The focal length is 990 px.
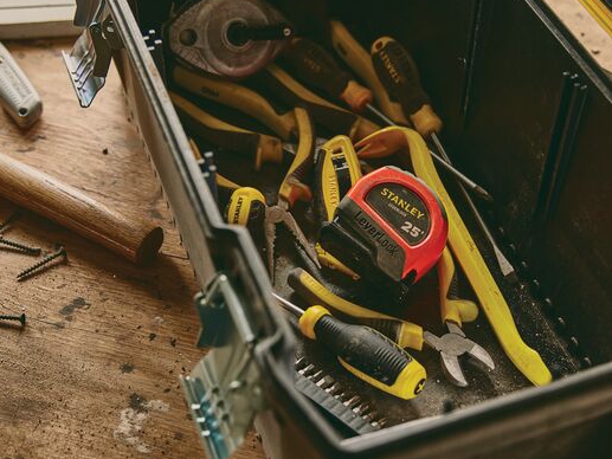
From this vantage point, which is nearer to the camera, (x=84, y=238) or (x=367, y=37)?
(x=84, y=238)

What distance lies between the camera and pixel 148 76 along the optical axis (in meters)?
0.92

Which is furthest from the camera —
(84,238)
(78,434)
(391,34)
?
(391,34)

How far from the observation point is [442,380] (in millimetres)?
1008

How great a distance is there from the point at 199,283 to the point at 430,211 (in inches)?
10.2

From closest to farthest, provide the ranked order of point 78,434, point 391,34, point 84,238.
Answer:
point 78,434, point 84,238, point 391,34

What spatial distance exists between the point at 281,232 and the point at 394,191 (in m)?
0.15

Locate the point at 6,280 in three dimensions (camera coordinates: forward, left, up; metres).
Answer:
(1.09, 0.33, -0.06)

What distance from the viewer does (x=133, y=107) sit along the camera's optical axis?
1196mm

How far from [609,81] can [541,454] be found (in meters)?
0.35

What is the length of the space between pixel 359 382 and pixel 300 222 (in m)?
0.25

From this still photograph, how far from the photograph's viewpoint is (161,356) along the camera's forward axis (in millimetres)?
1024

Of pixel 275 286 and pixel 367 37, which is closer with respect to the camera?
pixel 275 286

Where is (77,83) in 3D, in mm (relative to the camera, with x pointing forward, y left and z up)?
(1149, 263, 168)

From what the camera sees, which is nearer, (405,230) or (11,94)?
(405,230)

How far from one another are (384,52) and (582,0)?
34 cm

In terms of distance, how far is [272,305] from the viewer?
0.73m

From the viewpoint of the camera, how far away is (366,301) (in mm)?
1066

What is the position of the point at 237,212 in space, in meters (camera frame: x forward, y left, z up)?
(1.08, 0.07, 0.02)

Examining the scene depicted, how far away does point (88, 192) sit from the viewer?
1179 millimetres

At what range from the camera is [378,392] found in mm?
989

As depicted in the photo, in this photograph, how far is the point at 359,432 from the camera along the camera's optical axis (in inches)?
35.2

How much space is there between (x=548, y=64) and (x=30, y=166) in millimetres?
606
